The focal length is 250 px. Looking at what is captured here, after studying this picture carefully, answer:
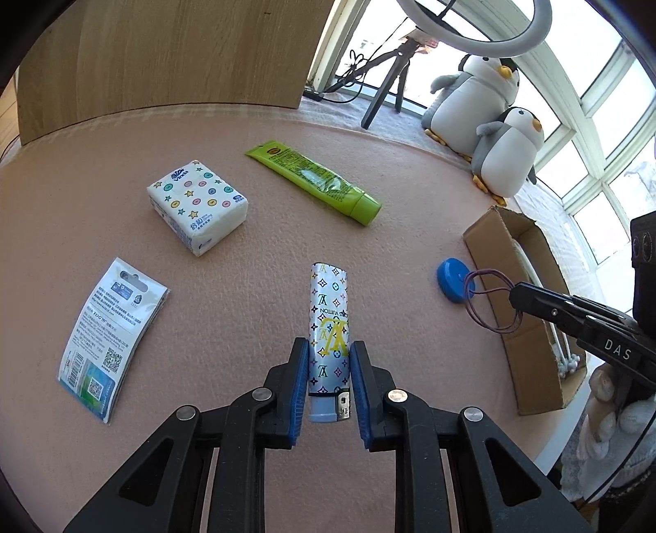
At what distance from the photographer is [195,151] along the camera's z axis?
0.219 m

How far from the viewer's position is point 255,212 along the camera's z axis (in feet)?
0.677

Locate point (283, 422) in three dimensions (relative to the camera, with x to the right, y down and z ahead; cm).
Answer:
(-1.4, 4.5, 7.0)

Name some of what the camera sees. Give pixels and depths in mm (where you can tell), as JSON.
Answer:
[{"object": "tissue pack", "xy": [197, 205], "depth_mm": 158}, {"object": "printed packet", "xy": [111, 336]}, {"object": "green tube", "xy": [316, 181], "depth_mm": 233}, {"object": "pink felt table", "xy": [246, 295], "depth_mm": 172}, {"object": "silver patterned lighter", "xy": [329, 316], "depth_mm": 122}]

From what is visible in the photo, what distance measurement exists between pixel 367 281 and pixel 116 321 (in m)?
0.197

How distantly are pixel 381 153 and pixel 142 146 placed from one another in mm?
318

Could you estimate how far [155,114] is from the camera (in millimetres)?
231

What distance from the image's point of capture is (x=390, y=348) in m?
0.190

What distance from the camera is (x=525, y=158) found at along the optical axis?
0.330m

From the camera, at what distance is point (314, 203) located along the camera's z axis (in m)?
0.234

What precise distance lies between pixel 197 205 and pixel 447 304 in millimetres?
239

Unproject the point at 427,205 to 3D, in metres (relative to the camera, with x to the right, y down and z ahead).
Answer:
(0.127, -0.096, 0.301)

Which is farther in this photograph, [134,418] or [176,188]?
[176,188]

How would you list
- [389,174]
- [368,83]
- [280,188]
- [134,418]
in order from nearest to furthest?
[134,418] → [280,188] → [389,174] → [368,83]

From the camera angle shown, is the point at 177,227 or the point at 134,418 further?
the point at 177,227

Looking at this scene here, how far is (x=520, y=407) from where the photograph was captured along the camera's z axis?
20.1 centimetres

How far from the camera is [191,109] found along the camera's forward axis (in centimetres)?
25.4

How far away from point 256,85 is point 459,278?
1.205ft
